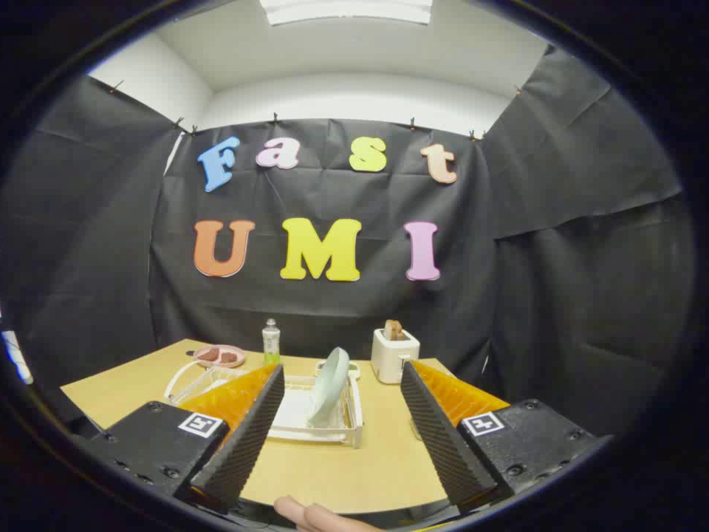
Prompt: Guess how far the spot at 286,250 is from the lens. Measure in cm.
Response: around 99.4 centimetres

Prompt: Roughly how far is the spot at 317,129 from the spot at 183,281 in the actual scene in cm?
Response: around 111.5 centimetres

Prompt: What's the distance from my viewpoint to the spot at 329,346 in cm?
Response: around 97.6 centimetres

Prompt: Tell me how far into the scene the spot at 317,129 sits, measured from the camera. Measure in cm.
Response: around 104.9 centimetres

Prompt: Please tell me the depth of the spot at 310,343 as seen from the camera. Measure in cm.
Response: around 97.1 centimetres

Prompt: The spot at 329,346 is how far from the spot at 286,250 in cm?
Response: around 51.1 centimetres

Prompt: Work out how far the spot at 183,281 is from the camera's viewpoint. Measure in cm.
Response: around 93.2 centimetres

